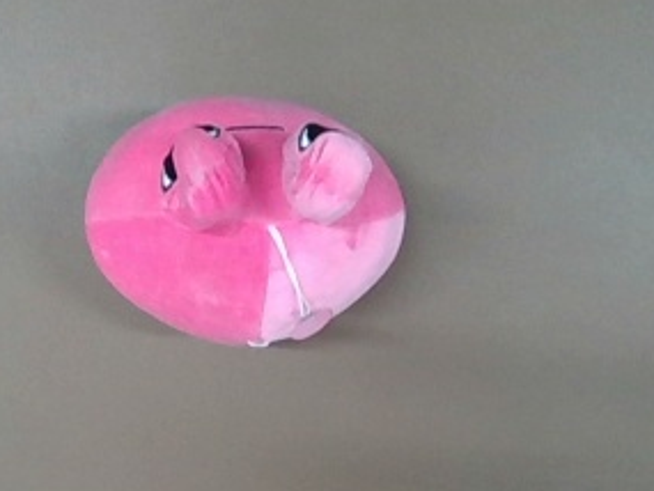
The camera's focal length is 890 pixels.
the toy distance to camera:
468 mm
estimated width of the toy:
182 mm
